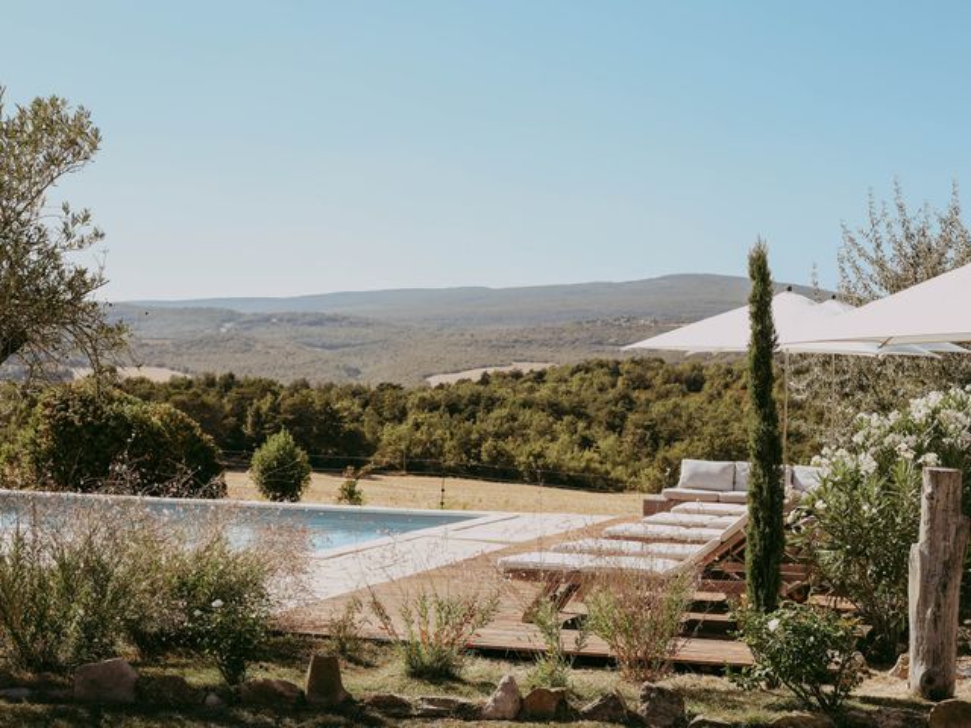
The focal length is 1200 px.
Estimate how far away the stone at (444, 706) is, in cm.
576.2
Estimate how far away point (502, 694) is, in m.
5.727
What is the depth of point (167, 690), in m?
5.754
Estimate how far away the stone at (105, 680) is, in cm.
575.8
